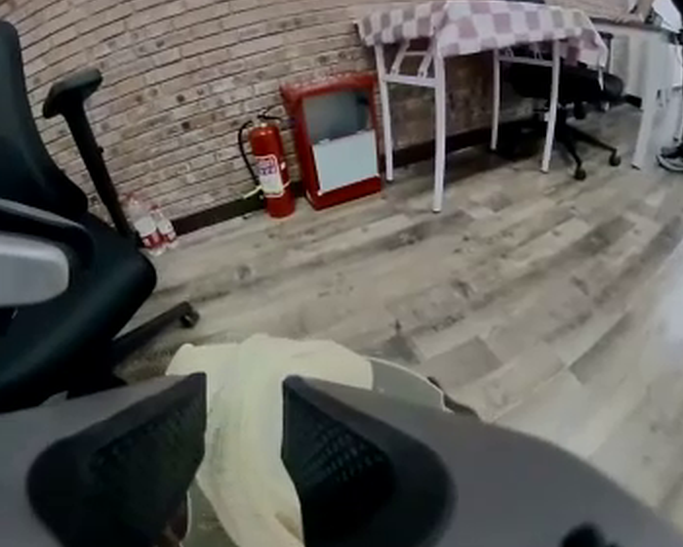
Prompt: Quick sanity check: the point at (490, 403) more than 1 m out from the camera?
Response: No.

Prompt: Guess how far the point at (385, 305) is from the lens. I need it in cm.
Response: 92.8 cm.

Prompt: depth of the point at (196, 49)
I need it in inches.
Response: 33.8 in.

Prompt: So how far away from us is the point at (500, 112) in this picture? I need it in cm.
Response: 173.2 cm.

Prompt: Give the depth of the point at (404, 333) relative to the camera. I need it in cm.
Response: 85.2 cm.

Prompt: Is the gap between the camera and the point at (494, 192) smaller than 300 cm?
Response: Yes.

